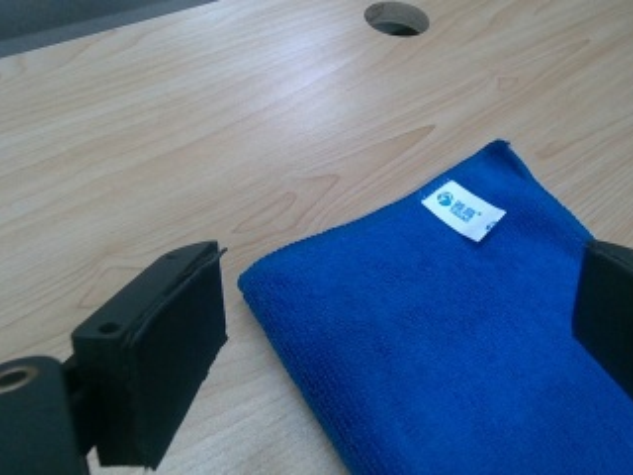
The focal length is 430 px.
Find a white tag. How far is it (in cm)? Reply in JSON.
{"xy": [463, 212], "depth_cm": 20.6}
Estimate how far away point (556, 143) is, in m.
0.257
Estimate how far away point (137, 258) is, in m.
0.188
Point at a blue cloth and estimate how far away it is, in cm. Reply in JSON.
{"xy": [414, 315], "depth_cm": 17.9}
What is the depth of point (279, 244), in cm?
19.8
